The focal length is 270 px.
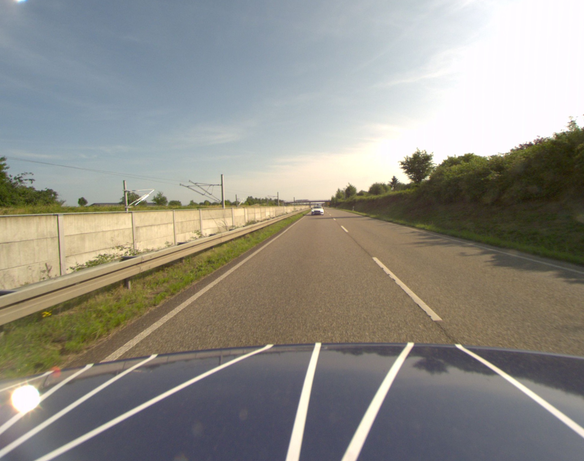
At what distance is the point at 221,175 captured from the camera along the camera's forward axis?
35.7 m

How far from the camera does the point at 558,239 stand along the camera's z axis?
8388mm

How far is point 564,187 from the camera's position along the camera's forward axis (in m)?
11.9

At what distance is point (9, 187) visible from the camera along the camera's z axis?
49.8 metres

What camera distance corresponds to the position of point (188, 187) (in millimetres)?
35502

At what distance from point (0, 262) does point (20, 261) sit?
0.69m

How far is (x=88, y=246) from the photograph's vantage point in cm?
1563

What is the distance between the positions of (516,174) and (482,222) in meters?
4.20

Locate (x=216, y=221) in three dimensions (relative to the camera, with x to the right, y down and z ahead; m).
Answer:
(-7.98, -1.13, 30.86)

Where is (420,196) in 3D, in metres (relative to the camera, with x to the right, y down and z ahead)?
(14.84, -3.81, 29.57)

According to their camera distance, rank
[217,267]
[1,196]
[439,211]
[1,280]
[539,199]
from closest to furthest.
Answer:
[217,267], [1,280], [539,199], [439,211], [1,196]

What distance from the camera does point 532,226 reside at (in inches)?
406

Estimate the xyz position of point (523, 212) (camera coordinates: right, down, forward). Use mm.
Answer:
(11244, -842, 12097)

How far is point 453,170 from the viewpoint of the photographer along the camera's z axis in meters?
24.4

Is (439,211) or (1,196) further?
(1,196)

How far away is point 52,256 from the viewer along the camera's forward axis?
45.1 feet

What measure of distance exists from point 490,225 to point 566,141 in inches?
209

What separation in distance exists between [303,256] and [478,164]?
1831cm

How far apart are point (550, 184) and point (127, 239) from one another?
80.4 ft

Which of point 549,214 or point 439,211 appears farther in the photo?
point 439,211

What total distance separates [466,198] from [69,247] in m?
25.1

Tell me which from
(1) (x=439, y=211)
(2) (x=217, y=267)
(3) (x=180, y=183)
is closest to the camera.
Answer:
(2) (x=217, y=267)

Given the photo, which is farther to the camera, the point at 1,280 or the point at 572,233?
the point at 1,280
